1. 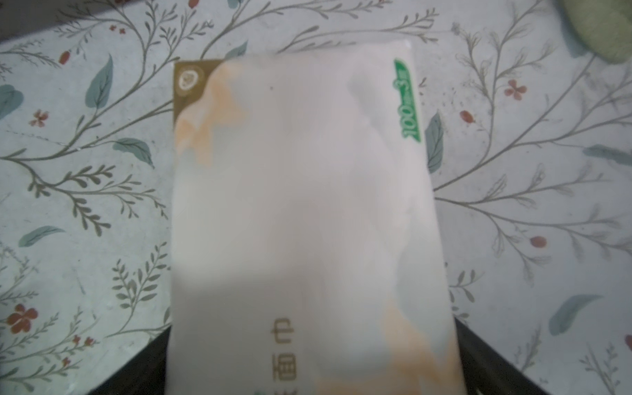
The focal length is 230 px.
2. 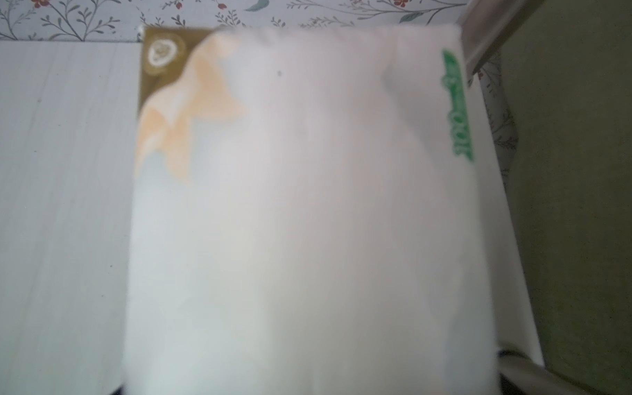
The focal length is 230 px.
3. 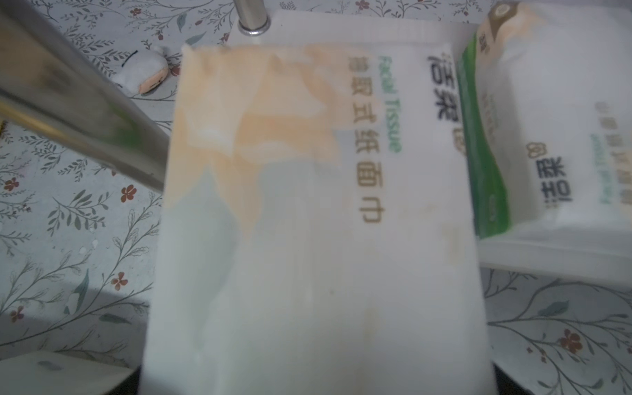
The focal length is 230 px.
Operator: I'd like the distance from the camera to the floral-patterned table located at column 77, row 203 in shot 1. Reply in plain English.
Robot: The estimated depth of the floral-patterned table located at column 77, row 203 in shot 1 from the camera is 0.130 meters.
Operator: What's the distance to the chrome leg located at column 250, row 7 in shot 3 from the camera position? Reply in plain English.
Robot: The scene depth at the chrome leg located at column 250, row 7 in shot 3 is 0.197 meters.
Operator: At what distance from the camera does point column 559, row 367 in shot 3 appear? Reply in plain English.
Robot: From the lens, point column 559, row 367 in shot 3 is about 0.186 meters away.
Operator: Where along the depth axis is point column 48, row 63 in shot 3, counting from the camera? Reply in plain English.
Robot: Point column 48, row 63 in shot 3 is at a depth of 0.066 meters.
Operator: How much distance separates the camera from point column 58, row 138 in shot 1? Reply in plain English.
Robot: From the lens, point column 58, row 138 in shot 1 is about 0.135 meters away.
